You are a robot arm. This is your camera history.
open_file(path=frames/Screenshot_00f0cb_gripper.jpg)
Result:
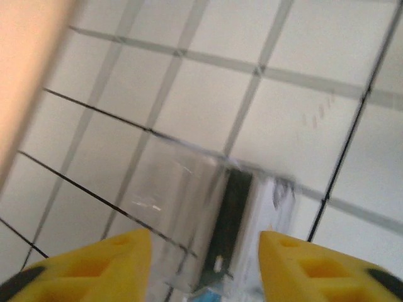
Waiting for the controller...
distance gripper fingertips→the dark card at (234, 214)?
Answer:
approx. 94 millimetres
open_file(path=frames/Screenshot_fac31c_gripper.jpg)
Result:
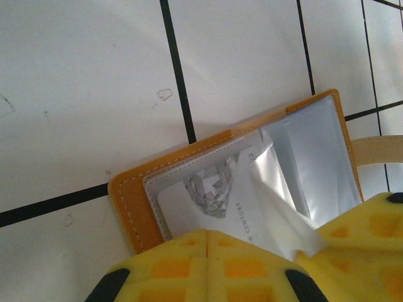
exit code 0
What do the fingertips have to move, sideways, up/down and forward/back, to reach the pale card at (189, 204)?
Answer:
left by 6 millimetres / up by 10 millimetres / forward by 11 millimetres
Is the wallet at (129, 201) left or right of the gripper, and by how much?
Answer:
left by 26 millimetres
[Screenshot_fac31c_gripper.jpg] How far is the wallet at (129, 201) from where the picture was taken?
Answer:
approx. 87 millimetres
